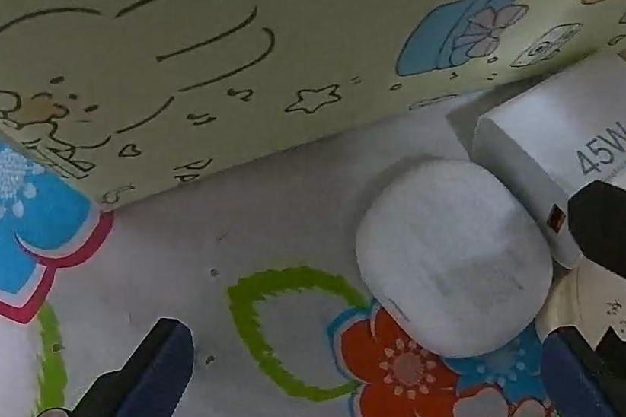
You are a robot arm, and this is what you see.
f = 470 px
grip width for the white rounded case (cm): 5.3
